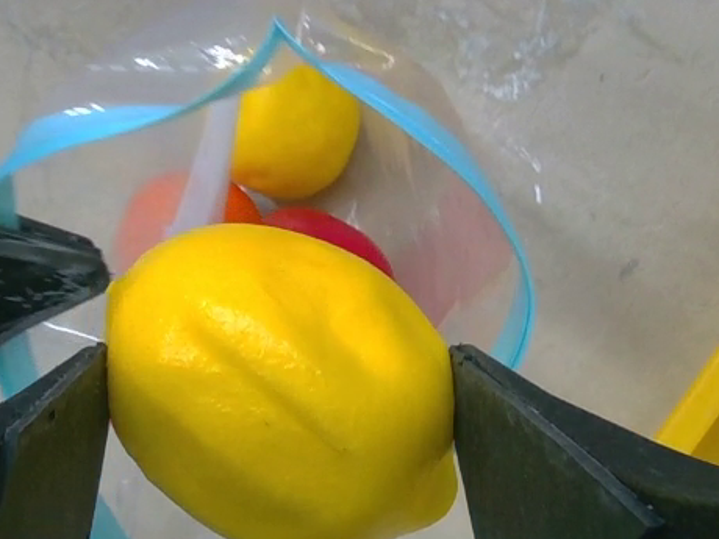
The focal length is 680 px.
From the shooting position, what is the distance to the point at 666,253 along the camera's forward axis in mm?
315

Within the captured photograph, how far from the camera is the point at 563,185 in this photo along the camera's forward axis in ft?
1.093

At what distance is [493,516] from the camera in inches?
4.72

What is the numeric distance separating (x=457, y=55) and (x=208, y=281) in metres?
0.269

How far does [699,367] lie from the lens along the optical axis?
30.4cm

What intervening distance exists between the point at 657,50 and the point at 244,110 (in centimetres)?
19.8

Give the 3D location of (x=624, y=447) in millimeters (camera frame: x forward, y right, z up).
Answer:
(91, 33, -23)

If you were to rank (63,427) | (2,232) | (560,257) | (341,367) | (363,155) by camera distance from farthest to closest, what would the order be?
(363,155), (560,257), (2,232), (341,367), (63,427)

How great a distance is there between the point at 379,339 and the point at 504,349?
7.97 inches

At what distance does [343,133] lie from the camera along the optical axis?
332mm

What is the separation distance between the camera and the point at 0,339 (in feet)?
0.578

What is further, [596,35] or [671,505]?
[596,35]

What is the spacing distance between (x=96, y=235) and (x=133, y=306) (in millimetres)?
301

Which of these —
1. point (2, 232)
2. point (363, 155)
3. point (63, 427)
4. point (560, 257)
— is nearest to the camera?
point (63, 427)

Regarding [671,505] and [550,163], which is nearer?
[671,505]

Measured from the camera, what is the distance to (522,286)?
32.3 centimetres

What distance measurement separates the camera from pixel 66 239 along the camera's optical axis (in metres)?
0.181

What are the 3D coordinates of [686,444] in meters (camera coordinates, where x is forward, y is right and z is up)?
(0.245, 0.110, -0.059)

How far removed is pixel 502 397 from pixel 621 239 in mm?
230

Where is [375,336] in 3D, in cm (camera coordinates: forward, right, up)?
(13.5, 0.3, -1.3)

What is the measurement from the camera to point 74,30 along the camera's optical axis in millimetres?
450

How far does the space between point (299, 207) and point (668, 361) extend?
186mm

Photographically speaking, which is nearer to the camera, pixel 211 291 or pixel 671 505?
pixel 671 505
